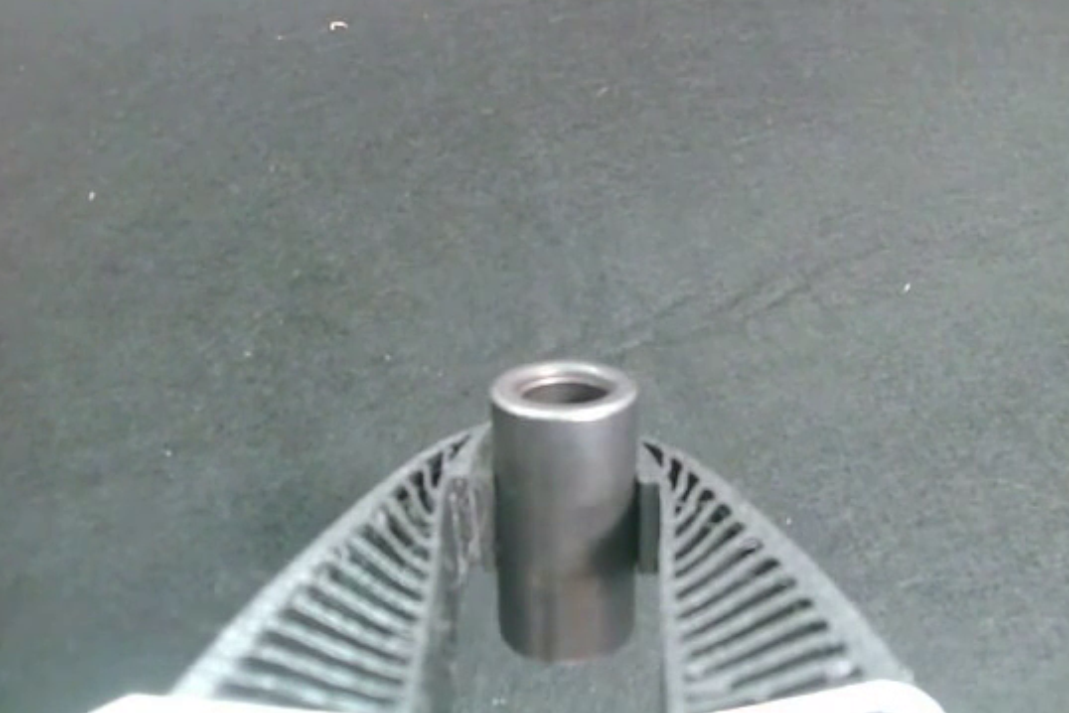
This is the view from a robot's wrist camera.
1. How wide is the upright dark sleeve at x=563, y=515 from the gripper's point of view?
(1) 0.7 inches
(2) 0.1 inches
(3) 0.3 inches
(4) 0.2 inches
1
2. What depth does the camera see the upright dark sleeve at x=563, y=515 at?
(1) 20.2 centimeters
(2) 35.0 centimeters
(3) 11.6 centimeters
3
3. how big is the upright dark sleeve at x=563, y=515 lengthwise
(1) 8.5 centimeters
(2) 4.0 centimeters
2
